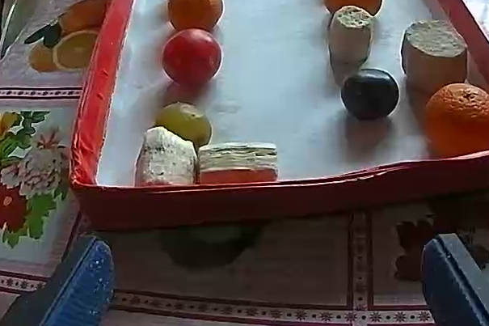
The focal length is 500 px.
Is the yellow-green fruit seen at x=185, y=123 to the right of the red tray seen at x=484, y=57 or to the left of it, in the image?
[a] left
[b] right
[a] left
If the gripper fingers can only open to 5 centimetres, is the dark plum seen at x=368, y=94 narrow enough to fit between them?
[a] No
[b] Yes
[b] Yes
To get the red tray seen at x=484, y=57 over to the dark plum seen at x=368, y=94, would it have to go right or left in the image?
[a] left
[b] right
[a] left
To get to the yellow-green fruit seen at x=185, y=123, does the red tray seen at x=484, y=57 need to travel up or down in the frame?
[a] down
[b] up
[a] down
